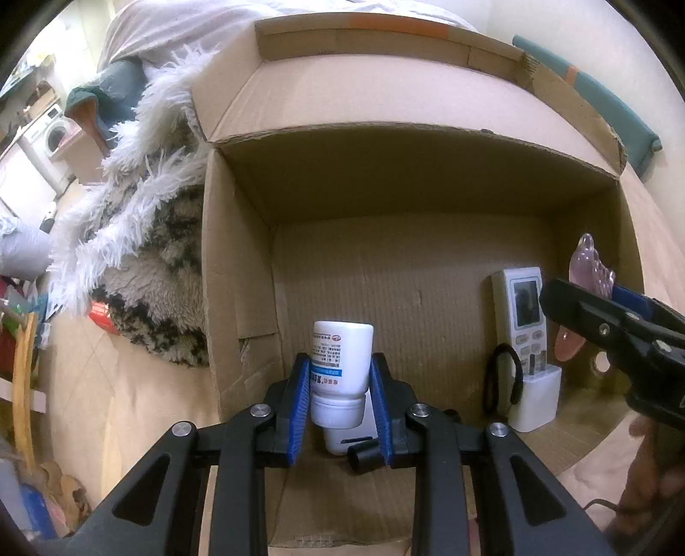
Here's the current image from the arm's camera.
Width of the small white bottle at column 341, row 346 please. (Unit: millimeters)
25 mm
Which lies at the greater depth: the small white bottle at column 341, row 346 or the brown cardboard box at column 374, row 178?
the brown cardboard box
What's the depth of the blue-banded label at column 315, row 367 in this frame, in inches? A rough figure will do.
4 in
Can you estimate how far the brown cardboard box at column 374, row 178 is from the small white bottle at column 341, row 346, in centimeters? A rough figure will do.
9 cm
